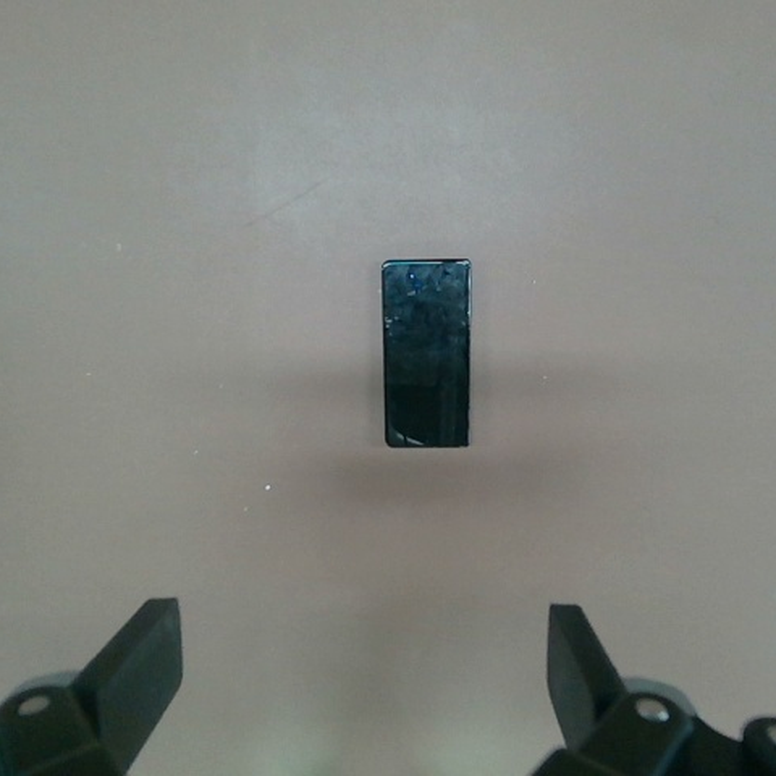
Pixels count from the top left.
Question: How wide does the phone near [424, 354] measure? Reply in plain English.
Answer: A grasp on the phone near [424, 354] requires a jaw opening of about 7 cm.

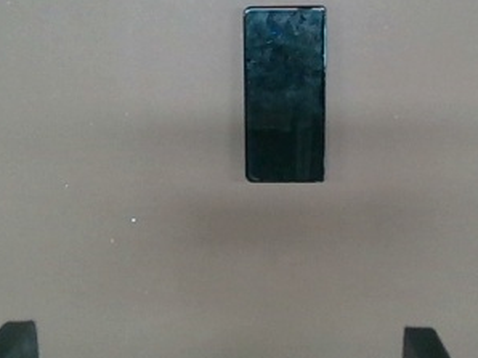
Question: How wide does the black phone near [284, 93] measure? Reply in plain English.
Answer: A grasp on the black phone near [284, 93] requires a jaw opening of about 7 cm.

